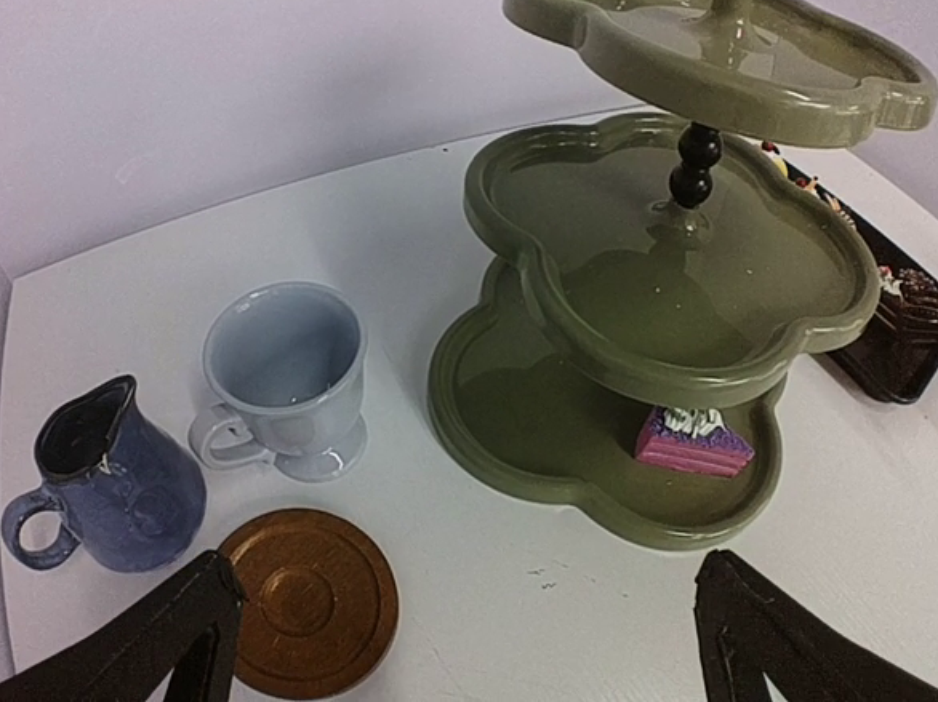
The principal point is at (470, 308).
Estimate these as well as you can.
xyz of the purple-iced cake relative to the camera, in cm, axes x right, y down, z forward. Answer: (12.7, 7.9, 30.8)
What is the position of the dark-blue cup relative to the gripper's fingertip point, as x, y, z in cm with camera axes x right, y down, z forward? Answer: (-17.9, 4.1, 14.0)
